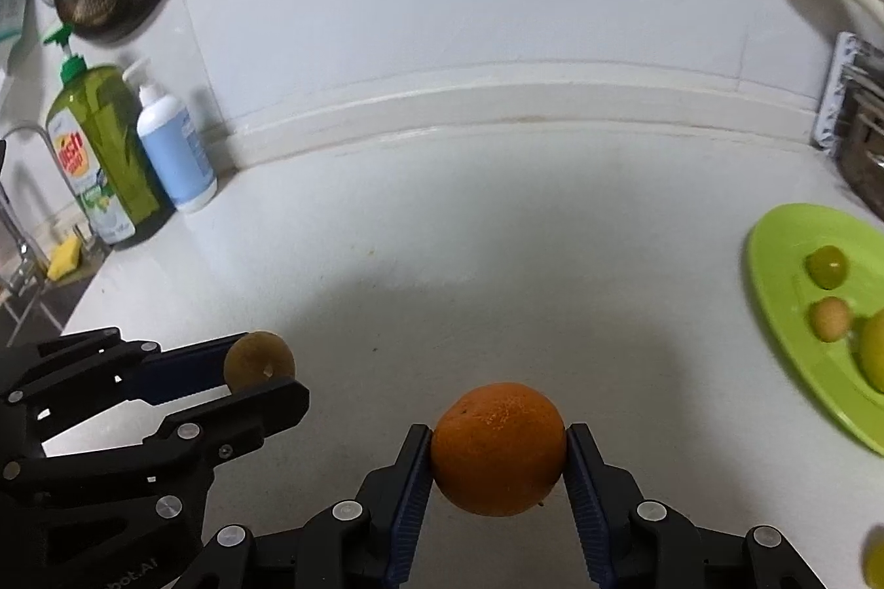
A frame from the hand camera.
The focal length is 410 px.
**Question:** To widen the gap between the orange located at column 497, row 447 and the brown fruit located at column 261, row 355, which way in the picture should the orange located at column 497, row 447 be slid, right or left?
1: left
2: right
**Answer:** 2: right

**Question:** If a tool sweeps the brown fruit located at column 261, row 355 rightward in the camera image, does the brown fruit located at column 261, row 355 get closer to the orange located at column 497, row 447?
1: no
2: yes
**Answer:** 2: yes

